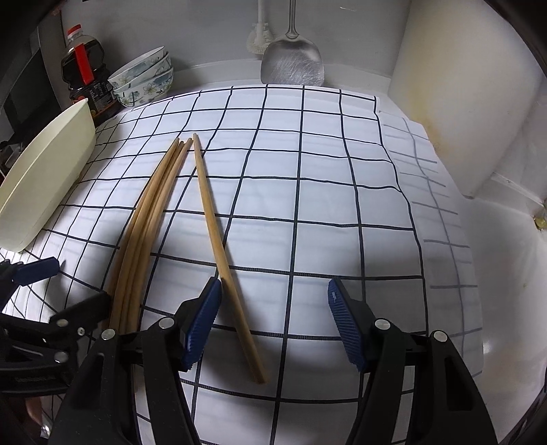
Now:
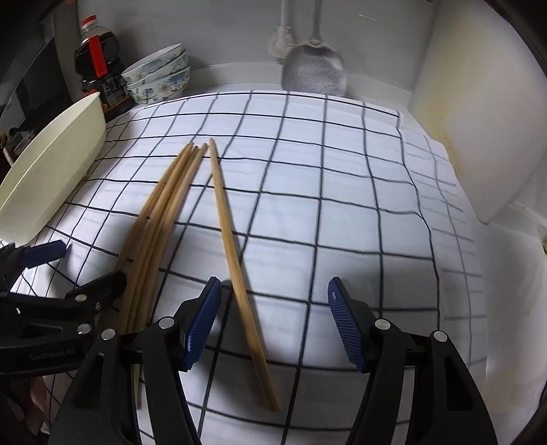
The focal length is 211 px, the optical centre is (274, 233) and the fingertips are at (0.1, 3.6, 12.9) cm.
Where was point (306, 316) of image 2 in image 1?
[289, 287]
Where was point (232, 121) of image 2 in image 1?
[214, 115]
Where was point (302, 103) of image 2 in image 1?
[281, 95]
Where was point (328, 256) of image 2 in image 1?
[308, 230]
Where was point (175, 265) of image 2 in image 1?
[165, 249]
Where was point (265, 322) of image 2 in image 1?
[248, 295]
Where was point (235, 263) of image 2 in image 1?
[219, 241]
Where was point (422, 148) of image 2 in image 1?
[400, 129]
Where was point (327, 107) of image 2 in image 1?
[304, 97]
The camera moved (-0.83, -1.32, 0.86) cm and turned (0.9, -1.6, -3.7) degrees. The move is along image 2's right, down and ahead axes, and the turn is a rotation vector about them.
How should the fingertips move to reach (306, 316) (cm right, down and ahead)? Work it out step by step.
Match in image 1: (289, 287)
Lens distortion: too large to triangulate
Depth by eye: about 11.5 cm
Right of the camera: about 1.8 cm
Down from the camera: about 4.8 cm
Offset = (right, down, depth) - fingertips = (1.8, 4.8, 11.5) - (0.1, 3.6, 12.9) = (1.7, 1.2, -1.4) cm
Between the fingers? yes
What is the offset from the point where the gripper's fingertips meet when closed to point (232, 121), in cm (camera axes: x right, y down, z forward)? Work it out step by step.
Match in image 1: (214, 115)
Lens distortion: too large to triangulate
Depth by eye: about 21.7 cm
Right of the camera: about -5.0 cm
Down from the camera: about -13.1 cm
Offset = (right, down, depth) - fingertips = (-5.0, -13.1, 21.7) - (0.1, 3.6, 12.9) = (-5.1, -16.7, 8.8) cm
Between the fingers? no
